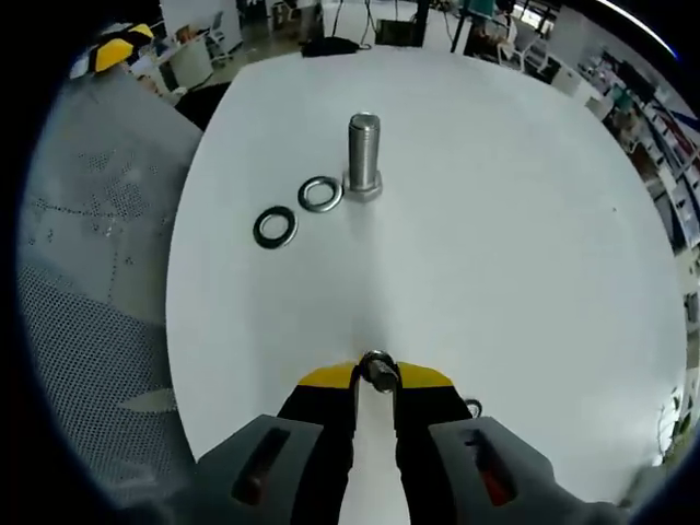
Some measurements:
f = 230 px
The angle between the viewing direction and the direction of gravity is 21 degrees.
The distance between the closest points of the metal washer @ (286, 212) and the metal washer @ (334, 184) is 0.9cm.
